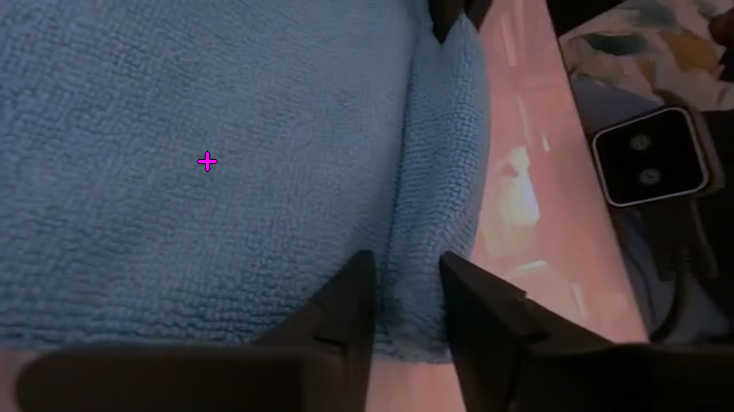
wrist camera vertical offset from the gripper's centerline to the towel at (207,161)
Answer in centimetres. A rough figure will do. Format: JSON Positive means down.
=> {"down_cm": -3}
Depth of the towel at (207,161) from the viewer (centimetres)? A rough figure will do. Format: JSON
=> {"estimate_cm": 9}
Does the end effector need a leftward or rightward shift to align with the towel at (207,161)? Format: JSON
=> {"estimate": "left"}
